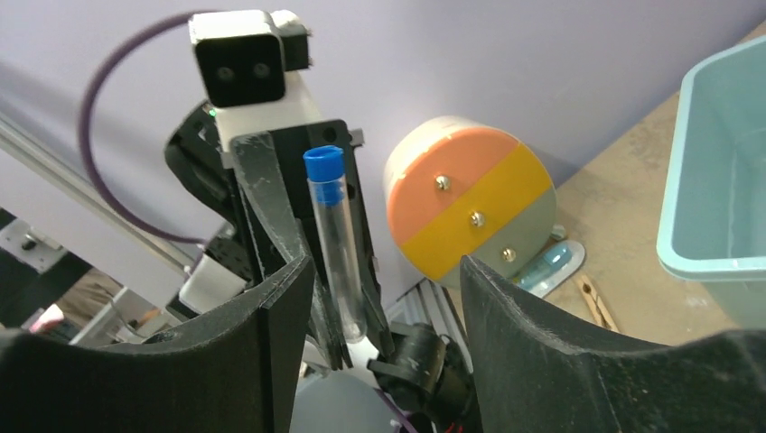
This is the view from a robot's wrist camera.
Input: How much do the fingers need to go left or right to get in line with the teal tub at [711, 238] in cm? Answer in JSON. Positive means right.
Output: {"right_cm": 29.2}
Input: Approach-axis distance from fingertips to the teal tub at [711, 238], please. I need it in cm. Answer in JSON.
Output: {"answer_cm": 12.6}
